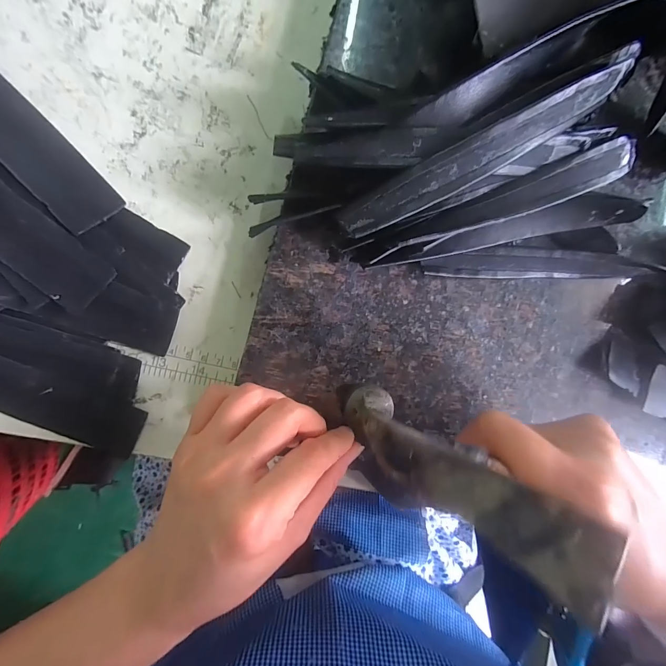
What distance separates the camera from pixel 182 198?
0.224m

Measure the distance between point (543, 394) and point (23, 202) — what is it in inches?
13.96

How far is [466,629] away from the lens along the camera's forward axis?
0.282 metres

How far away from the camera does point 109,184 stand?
0.705 ft

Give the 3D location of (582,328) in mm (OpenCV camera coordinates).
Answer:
(183, -4, 253)

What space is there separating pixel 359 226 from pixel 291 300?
0.066 meters

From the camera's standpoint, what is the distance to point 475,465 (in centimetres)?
12.2

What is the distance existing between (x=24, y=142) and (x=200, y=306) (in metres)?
0.134

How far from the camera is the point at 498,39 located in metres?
0.199

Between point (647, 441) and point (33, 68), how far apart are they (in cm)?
48.9

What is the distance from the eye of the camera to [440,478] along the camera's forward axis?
12.6 centimetres

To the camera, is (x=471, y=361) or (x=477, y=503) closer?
(x=477, y=503)

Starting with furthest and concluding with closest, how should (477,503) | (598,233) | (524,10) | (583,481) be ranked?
1. (598,233)
2. (524,10)
3. (583,481)
4. (477,503)

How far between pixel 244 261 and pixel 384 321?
10.2 cm

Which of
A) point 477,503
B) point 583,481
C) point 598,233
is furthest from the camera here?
point 598,233

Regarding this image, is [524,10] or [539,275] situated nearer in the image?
[524,10]

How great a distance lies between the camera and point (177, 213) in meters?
0.224

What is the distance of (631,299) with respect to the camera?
10.01 inches

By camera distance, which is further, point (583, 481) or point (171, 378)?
point (171, 378)

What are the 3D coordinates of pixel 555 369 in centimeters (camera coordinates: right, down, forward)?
(16.2, 2.7, 25.0)

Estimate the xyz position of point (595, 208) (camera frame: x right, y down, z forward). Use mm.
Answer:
(167, -79, 219)

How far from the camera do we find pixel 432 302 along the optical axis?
0.233m

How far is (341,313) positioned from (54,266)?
17.3 cm
